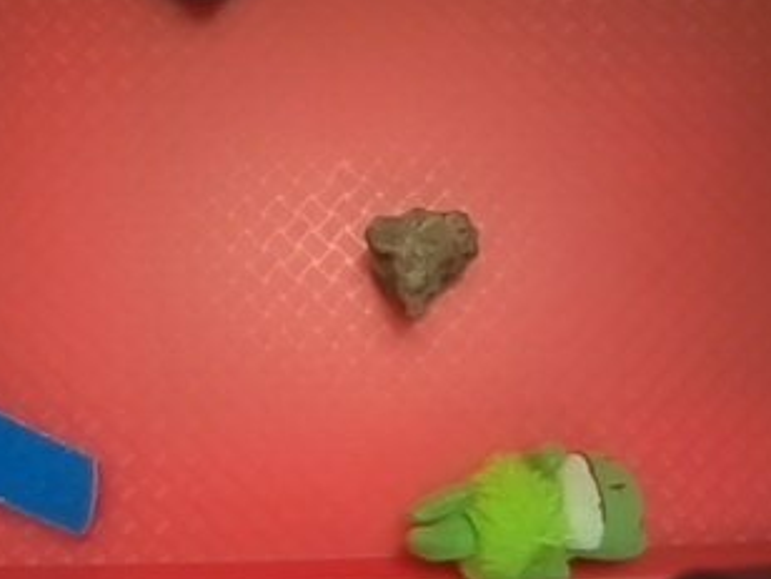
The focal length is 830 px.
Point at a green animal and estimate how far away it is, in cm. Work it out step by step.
Location: (544, 507)
Opposite edges: (410, 536), (642, 501)
Apparent span = √((642 - 410)² + (536 - 501)²) = 235 px
Actual span ≈ 7.5 cm
Distance from the camera = focal length × actual span / apparent span = 830 × 7.5 / 235 = 26.5 cm
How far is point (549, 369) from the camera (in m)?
0.29
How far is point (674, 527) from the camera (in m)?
0.29
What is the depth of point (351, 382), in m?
0.29
